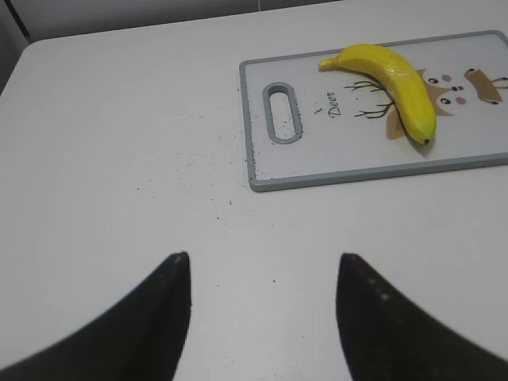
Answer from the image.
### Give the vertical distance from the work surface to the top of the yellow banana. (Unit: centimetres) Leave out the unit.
3.4

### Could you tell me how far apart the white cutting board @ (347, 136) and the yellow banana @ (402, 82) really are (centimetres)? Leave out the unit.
8.9

